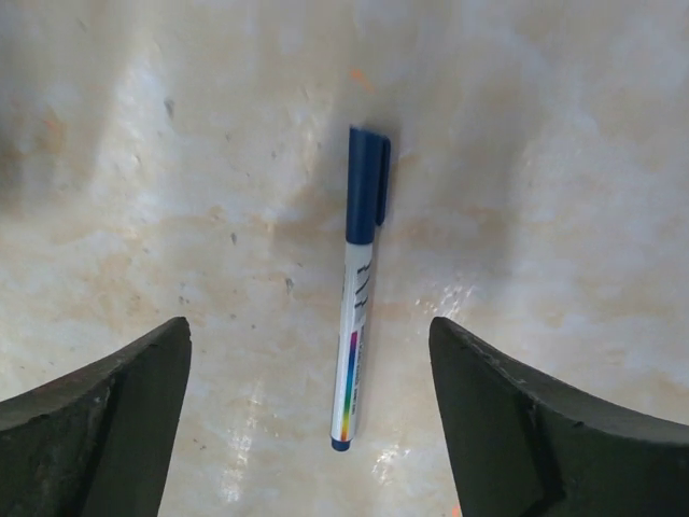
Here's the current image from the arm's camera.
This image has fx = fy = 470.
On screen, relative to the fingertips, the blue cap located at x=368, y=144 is higher.
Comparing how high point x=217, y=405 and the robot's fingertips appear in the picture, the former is lower.
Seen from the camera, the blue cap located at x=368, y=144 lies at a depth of 6 inches.
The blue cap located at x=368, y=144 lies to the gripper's right.
